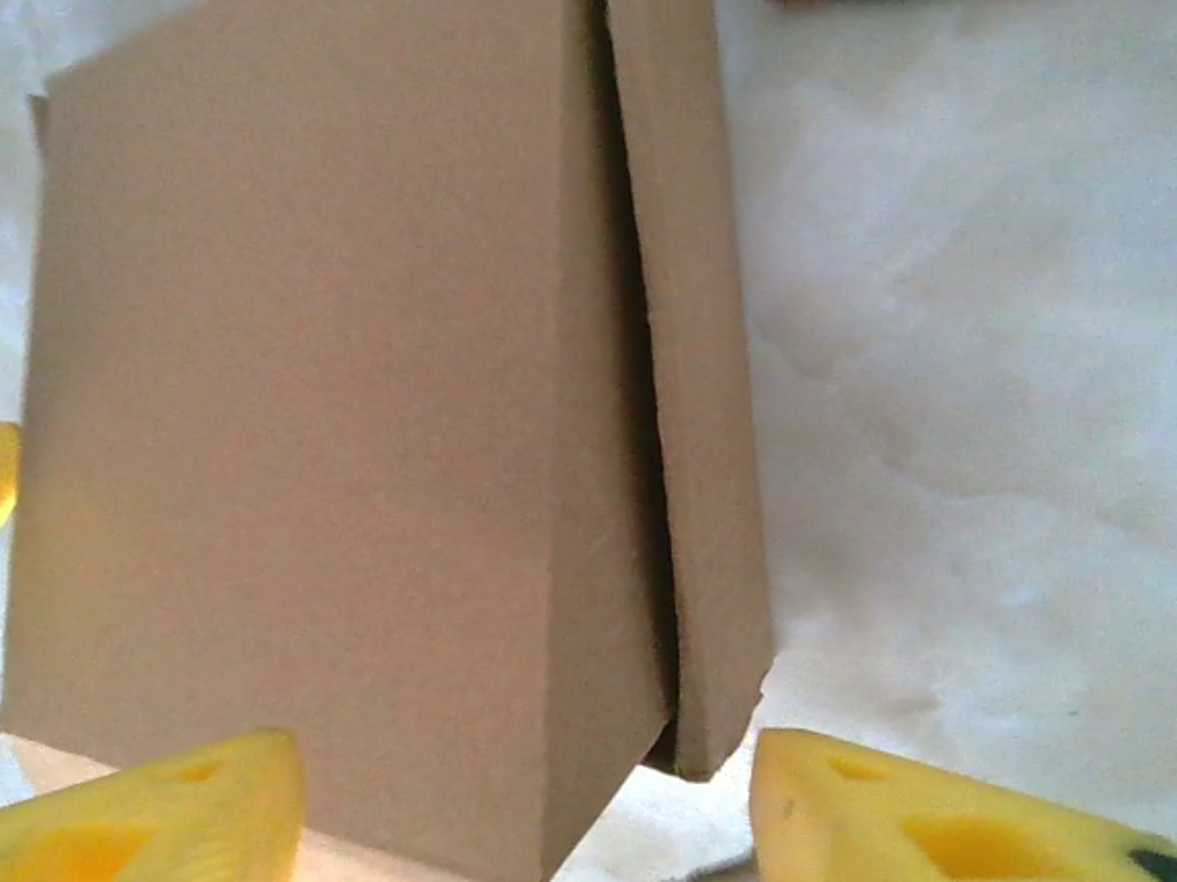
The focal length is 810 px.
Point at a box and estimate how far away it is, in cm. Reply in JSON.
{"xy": [383, 488], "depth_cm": 12.1}
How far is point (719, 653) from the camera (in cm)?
13.3
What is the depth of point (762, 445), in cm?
17.0
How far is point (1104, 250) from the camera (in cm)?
13.3
